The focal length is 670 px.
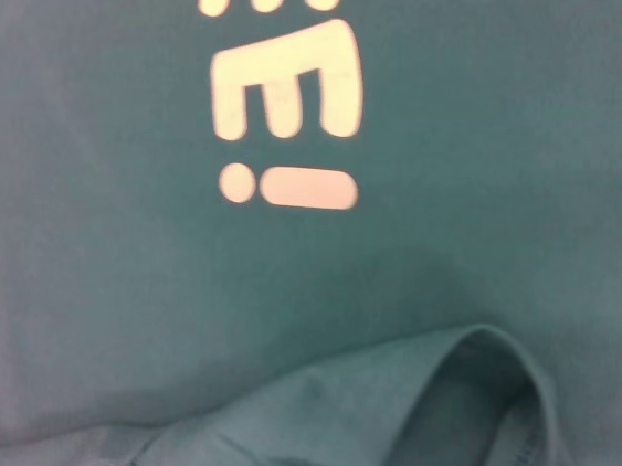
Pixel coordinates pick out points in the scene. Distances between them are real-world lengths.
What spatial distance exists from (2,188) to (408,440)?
0.196 meters

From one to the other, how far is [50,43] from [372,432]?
18.7 cm

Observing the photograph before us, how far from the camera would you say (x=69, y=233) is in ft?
0.883

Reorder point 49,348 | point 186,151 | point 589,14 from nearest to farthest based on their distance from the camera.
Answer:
point 589,14 < point 186,151 < point 49,348

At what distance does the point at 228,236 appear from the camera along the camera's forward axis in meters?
0.233

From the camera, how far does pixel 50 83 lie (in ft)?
0.866

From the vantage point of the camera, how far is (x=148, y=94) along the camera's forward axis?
24.0 cm

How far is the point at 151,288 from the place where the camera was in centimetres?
25.2

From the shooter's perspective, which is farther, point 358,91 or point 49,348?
point 49,348

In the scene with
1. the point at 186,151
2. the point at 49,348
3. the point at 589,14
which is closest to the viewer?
the point at 589,14

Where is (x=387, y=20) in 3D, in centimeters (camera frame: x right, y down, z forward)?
(2.2, -6.2, 19.7)

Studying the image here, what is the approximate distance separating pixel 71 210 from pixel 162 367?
0.237 ft

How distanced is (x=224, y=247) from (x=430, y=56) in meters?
0.094

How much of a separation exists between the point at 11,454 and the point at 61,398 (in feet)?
0.111

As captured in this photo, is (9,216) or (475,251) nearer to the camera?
(475,251)

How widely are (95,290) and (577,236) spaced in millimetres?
179

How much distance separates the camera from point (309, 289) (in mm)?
221

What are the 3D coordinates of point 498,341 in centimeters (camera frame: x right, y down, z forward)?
(5.3, 3.1, 19.0)

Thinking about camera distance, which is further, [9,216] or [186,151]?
[9,216]

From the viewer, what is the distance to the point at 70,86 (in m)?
0.259

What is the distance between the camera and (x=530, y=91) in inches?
7.16

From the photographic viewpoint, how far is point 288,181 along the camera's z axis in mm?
220

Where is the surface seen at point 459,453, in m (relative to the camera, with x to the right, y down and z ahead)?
(0.044, 0.065, 0.198)
